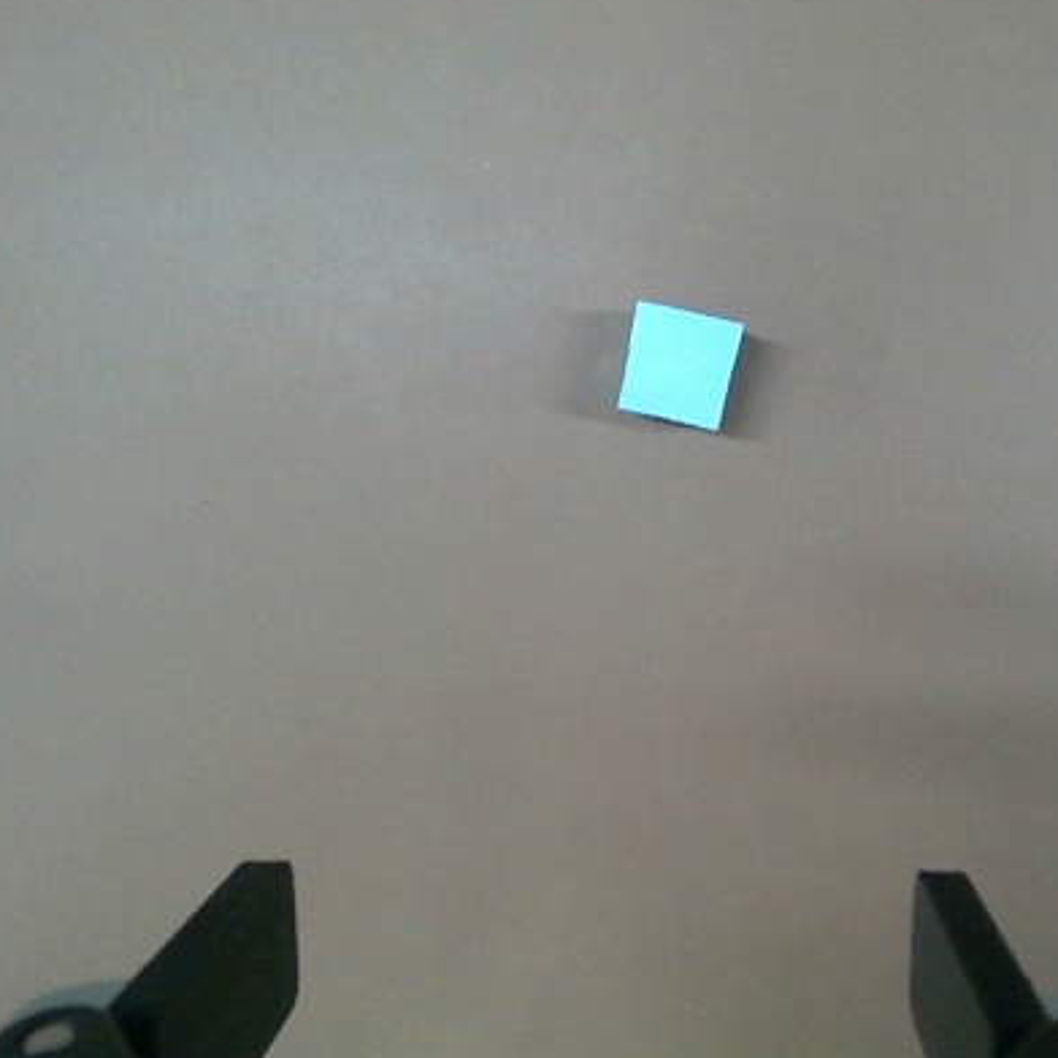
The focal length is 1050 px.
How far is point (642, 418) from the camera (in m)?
0.642
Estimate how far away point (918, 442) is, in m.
0.638
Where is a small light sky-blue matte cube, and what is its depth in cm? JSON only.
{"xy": [683, 353], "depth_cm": 57.0}
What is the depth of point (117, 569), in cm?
66.1
